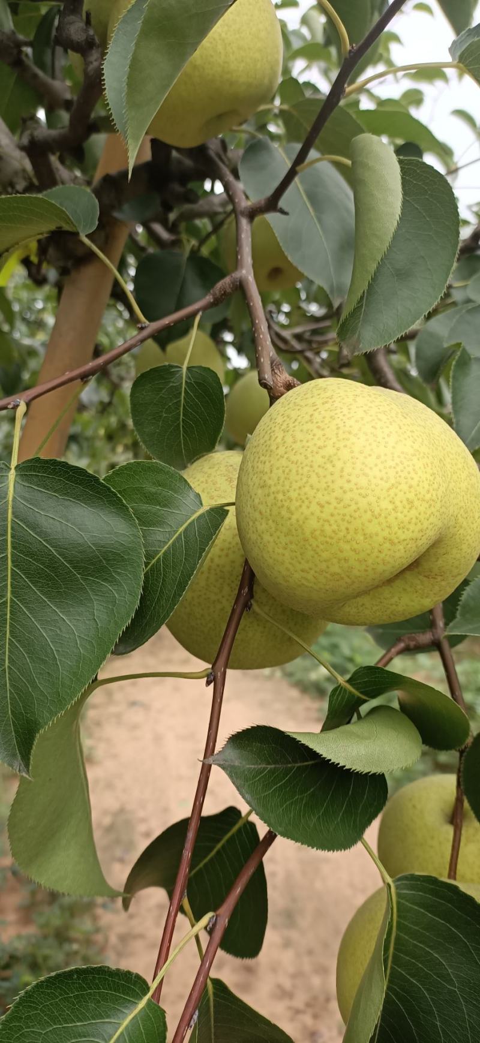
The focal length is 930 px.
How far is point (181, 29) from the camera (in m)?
0.282
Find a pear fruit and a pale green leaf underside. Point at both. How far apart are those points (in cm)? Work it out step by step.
Pear fruit: pixel (224, 586), depth ≈ 36.7 cm
Pale green leaf underside: pixel (372, 209), depth ≈ 32.6 cm
Difference in the image plane ≈ 14.5 cm
Depth difference = 36.7 - 32.6 = 4.1 cm
Distance = sqrt(difference in the image plane^2 + depth difference^2) = sqrt(14.5^2 + 4.1^2) = 15.1 cm
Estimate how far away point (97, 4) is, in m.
0.419
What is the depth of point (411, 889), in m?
0.331
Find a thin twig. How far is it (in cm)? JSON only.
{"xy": [206, 768], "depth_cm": 29.9}
